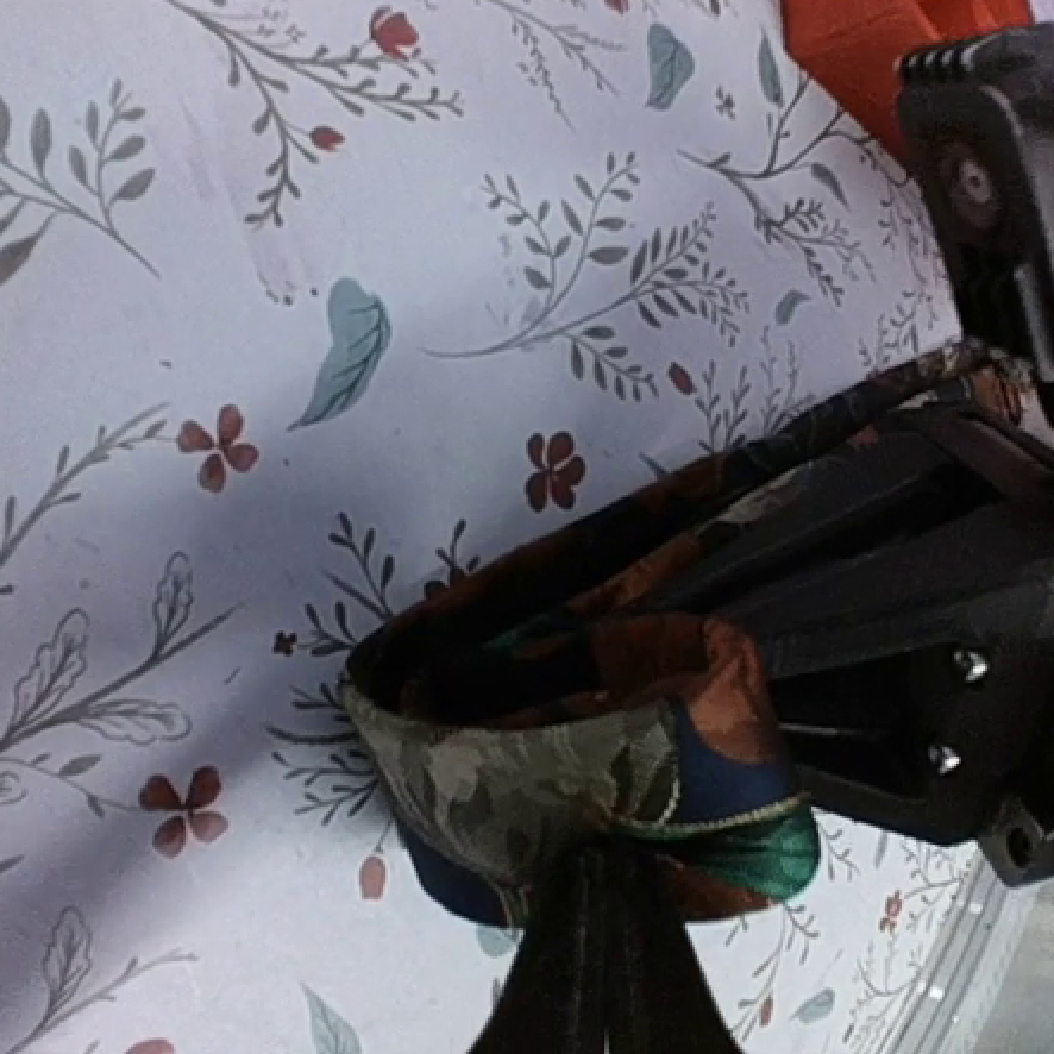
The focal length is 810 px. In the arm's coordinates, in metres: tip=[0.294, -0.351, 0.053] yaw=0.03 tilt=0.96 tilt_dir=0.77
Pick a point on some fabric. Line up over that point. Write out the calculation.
Fabric: at (234, 353)
Spot straight below the gripper: (607, 882)
Gap right in the picture ~ -0.032 m
Gap up in the picture ~ 0.073 m
Picture right, in the arm's axes = (cos(yaw), sin(yaw)) = (cos(0.03), sin(0.03)) = (1.000, 0.030)
Picture up, in the arm's axes = (-sin(yaw), cos(yaw)) = (-0.030, 1.000)
Move = gap right * picture right + gap up * picture up = -0.032 * (1.000, 0.030) + 0.073 * (-0.030, 1.000) = (-0.034, 0.072) m
Target = tip + move = (0.294, -0.351) + (-0.034, 0.072) = (0.260, -0.279) m
Distance to move = sqrt((-0.034)**2 + 0.072**2) = 0.080 m
Lined up before the move (within 0.02 m)? 0.080 >= 0.02, so no
